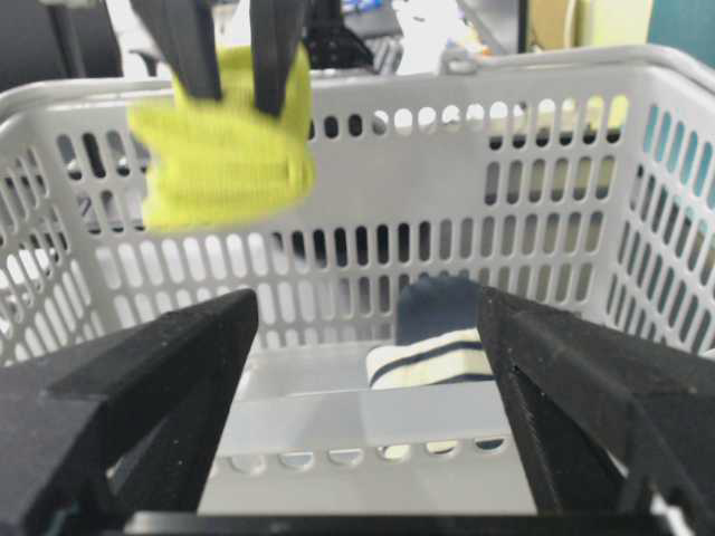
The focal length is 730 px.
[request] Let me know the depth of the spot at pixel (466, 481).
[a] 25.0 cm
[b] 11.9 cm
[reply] a
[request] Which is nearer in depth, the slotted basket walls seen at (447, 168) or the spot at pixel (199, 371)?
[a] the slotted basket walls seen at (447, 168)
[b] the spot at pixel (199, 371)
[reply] b
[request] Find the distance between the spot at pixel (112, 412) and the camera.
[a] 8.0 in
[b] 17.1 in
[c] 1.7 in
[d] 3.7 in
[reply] d
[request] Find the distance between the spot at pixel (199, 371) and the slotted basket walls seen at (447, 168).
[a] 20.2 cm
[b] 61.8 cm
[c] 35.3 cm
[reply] c
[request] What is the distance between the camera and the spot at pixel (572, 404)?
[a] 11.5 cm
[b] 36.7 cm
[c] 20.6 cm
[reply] a
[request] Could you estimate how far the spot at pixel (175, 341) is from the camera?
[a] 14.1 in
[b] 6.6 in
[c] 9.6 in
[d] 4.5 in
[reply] d
